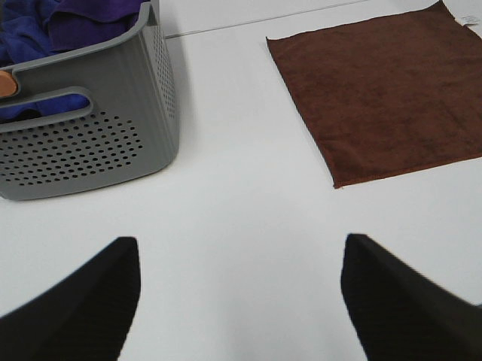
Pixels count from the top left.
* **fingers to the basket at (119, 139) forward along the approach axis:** 29.5cm
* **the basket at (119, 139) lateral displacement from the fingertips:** Left: 12.9cm
